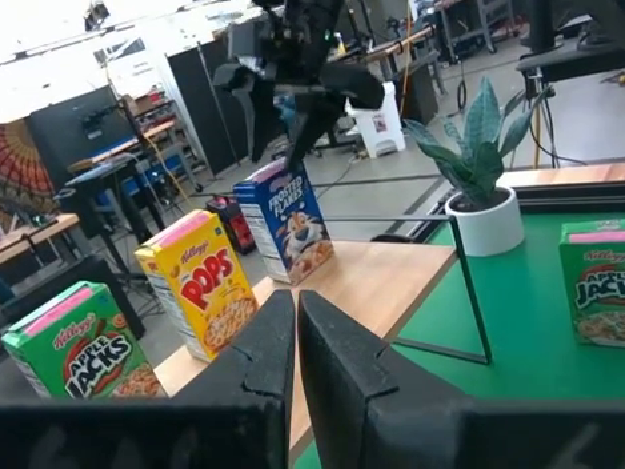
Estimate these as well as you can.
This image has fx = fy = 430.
- Is the yellow cereal box near (188, 257) neither left of the centre nor in the exact middle of the photo?
A: no
B: yes
- A
- To fix the centring error on the yellow cereal box near (188, 257), should the camera be rotated left or right?
A: left
B: right
- A
